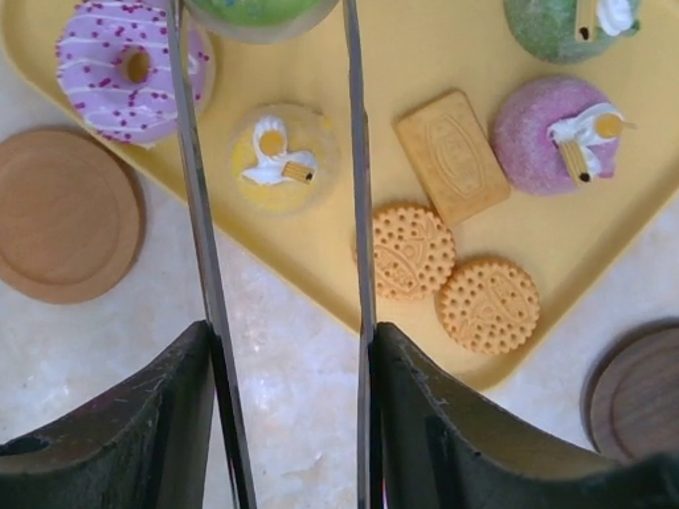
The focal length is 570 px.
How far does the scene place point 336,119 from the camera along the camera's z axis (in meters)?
0.28

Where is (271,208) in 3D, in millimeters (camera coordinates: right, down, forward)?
(-31, -21, 259)

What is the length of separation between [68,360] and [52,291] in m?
0.04

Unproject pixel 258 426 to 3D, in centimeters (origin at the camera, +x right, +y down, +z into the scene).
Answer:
(-4.4, 9.3, 30.9)

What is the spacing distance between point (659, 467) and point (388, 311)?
0.842 feet

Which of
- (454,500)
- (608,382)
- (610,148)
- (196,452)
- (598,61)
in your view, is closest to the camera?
(454,500)

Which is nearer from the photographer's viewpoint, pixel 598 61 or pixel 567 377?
pixel 598 61

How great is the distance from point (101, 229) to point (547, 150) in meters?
0.21

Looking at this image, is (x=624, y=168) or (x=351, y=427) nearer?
(x=624, y=168)

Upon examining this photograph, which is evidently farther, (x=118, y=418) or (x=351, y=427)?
(x=351, y=427)

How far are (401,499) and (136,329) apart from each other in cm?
22.3

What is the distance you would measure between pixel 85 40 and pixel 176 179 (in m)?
0.07

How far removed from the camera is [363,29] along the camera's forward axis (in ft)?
0.89

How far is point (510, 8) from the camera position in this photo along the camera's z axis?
10.38 inches

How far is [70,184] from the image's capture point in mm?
279

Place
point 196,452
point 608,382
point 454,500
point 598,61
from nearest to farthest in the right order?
point 454,500 < point 196,452 < point 598,61 < point 608,382

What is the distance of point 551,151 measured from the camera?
25.3 cm

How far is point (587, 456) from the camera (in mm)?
72

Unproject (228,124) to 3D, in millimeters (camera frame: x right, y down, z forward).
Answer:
(-55, -63, 277)

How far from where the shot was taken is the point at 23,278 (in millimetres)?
288

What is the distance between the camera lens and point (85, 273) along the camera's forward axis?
11.32 inches

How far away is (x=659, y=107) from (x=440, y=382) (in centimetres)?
23.7

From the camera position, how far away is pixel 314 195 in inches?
10.35
